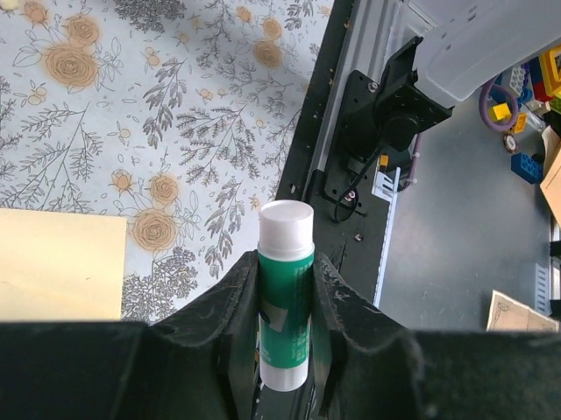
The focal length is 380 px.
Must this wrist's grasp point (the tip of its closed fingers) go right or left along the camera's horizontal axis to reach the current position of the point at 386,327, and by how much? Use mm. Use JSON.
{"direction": "right", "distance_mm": 20}

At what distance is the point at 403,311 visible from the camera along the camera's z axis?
0.478 meters

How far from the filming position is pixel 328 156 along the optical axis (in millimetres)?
474

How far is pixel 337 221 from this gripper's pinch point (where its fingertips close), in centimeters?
31.3

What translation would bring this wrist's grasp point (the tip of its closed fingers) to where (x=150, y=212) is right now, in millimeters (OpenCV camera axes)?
(-125, -18, 212)

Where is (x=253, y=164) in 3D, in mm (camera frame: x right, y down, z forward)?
(-30, -50, 425)

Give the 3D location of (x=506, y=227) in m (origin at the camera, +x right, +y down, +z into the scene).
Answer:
(0.383, 0.029, 0.625)

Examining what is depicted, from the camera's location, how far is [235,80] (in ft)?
1.439

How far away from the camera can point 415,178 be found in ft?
1.783

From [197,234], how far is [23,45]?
0.754 ft

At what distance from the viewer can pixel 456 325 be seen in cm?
51.7

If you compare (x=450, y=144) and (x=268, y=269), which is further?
(x=450, y=144)

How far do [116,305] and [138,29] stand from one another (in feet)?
0.920

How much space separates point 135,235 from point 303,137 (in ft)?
0.768

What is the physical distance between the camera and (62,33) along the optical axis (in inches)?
14.16

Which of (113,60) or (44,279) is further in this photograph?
(113,60)

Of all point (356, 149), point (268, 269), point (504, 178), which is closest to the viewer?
point (268, 269)

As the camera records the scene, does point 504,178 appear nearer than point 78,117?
No

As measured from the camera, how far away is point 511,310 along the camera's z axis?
1.877 feet

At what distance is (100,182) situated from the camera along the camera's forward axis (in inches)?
13.63

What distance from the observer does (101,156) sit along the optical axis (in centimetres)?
35.1

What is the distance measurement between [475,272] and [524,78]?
404 millimetres

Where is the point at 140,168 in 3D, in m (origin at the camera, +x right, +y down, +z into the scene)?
(-0.134, -0.040, 0.366)

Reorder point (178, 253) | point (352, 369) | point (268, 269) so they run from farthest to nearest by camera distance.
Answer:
point (178, 253)
point (268, 269)
point (352, 369)

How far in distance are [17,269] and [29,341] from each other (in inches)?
12.94

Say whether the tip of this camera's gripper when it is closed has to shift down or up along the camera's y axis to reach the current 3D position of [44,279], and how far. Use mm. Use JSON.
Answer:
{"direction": "down", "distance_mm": 36}

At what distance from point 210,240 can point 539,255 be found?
1.971ft
